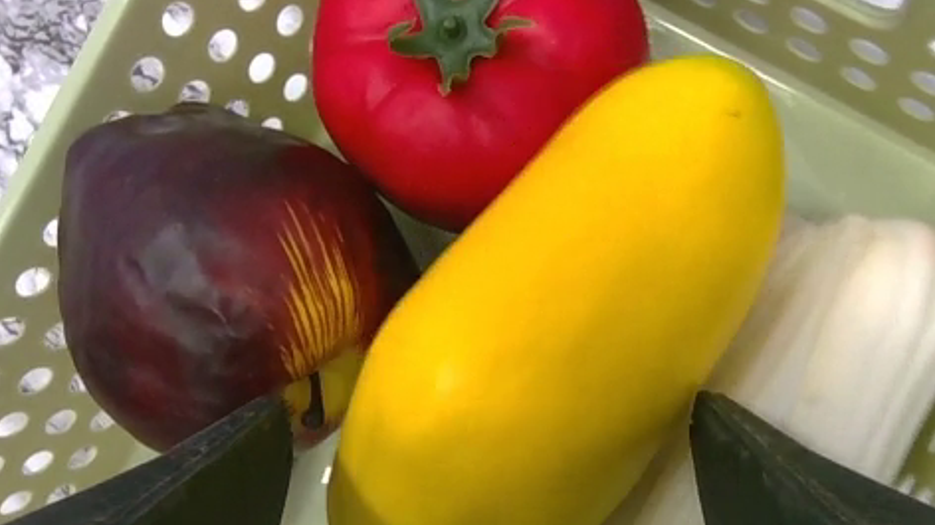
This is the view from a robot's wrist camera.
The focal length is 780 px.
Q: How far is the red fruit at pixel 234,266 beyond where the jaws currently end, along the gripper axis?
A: Still 2.0 centimetres.
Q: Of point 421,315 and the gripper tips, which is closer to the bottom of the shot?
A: The gripper tips are closer to the bottom edge than point 421,315.
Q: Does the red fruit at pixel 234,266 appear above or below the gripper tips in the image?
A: The red fruit at pixel 234,266 appears above the gripper tips in the image.
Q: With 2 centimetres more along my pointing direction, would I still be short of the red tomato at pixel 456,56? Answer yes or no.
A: Yes
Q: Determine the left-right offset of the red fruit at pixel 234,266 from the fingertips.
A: Should be 4.8 centimetres left.
